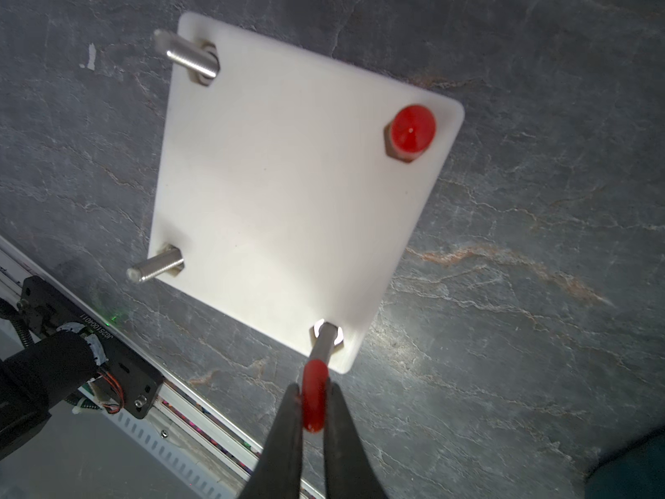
From where this photo was taken, how far away is pixel <311, 289>? That's 11.6 cm.
How far away from the viewer does pixel <435, 339> sit? Somewhere near 23.0 cm.
depth of pixel <528, 85> Somewhere near 17.6 cm.
For this image, is pixel <305, 289> less than 6 cm away from the camera? No
Which sits in front relative to the camera, pixel <40, 396> or pixel <165, 161>? Pixel <165, 161> is closest.
